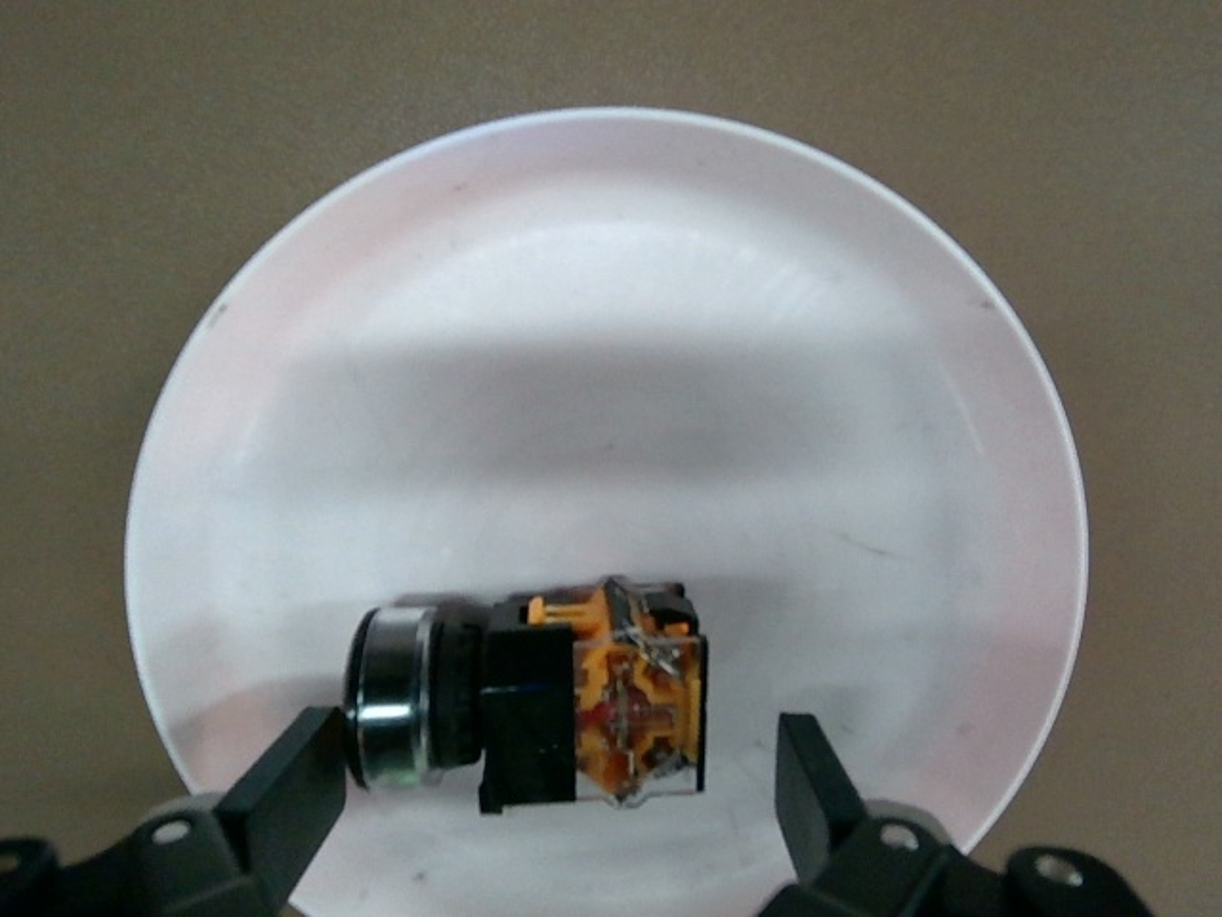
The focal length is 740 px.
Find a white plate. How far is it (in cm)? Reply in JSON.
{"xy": [562, 348], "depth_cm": 14.8}
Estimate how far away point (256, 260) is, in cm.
12.3
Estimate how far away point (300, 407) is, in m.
0.146
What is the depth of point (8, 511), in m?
0.152
